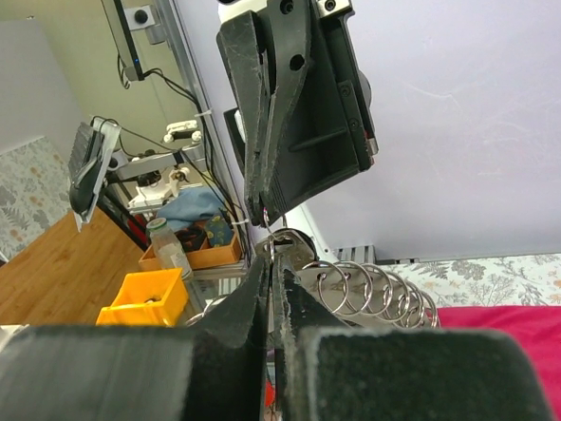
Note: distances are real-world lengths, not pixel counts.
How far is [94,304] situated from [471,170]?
204.3 cm

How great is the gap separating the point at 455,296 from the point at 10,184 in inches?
87.09

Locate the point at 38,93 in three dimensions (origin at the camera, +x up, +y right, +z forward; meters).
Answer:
(0.720, -1.491, 2.251)

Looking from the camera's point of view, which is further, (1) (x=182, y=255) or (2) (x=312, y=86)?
(1) (x=182, y=255)

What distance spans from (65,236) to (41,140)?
629mm

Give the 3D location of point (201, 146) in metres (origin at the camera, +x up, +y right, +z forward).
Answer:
(0.136, -0.169, 0.798)

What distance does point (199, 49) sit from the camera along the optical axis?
722 mm

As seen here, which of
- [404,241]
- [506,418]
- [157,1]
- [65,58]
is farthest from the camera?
[65,58]

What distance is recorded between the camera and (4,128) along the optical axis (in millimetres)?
2003

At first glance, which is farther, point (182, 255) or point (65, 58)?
point (65, 58)

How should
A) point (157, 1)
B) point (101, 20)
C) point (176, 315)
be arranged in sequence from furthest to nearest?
point (101, 20) > point (176, 315) > point (157, 1)

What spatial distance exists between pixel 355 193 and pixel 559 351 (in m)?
0.44

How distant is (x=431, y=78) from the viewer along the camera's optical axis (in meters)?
0.67

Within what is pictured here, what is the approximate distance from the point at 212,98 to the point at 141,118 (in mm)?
1949

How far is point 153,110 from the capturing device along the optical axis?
245.6cm

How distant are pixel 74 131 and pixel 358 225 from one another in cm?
234.2

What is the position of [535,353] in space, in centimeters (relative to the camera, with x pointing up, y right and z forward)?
(-19.8, 35.4, 51.2)

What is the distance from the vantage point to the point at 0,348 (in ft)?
2.55

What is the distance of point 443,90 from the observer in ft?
2.21

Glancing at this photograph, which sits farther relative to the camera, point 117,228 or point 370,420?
point 117,228

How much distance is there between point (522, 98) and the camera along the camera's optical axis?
2.134 ft

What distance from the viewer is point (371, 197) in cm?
80.1

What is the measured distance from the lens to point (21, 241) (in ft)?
6.29
